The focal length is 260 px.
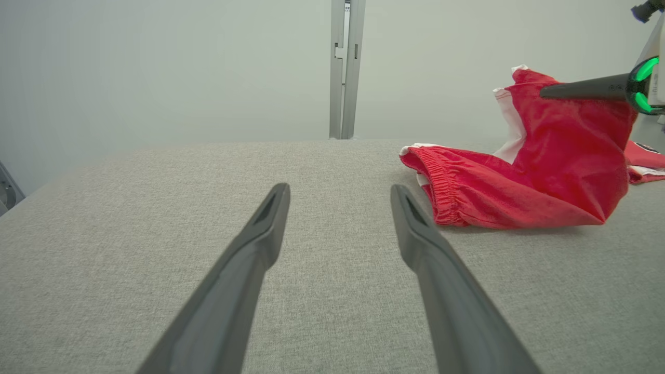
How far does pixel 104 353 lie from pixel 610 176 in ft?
1.53

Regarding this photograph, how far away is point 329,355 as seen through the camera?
0.17m

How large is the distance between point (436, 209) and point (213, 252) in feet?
0.72

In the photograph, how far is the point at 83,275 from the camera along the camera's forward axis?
20.9 cm

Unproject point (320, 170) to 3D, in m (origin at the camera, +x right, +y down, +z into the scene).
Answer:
(-0.016, -0.011, 0.355)

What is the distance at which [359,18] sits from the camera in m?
0.63

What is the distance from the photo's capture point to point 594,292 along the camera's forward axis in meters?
0.21

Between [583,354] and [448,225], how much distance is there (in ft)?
0.45

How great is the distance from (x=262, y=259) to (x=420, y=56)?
0.75 meters

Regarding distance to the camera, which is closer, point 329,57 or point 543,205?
point 543,205

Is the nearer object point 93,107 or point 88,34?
point 88,34

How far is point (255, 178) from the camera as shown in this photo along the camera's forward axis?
0.33m

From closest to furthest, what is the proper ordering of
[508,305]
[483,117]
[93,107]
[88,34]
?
[508,305], [88,34], [93,107], [483,117]

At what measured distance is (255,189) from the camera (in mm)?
312

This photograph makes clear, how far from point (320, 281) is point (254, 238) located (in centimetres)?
15.2

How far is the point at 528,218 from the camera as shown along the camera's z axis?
248 millimetres

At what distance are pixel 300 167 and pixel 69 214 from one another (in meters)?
0.28

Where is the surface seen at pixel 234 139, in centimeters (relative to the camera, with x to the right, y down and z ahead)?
(-28.9, -11.5, 75.0)

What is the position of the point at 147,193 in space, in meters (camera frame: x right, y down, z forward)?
(-0.228, 0.019, 0.307)

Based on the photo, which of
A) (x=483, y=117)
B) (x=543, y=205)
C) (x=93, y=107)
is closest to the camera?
(x=543, y=205)

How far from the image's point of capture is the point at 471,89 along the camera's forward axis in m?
0.75

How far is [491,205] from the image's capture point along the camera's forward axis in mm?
245
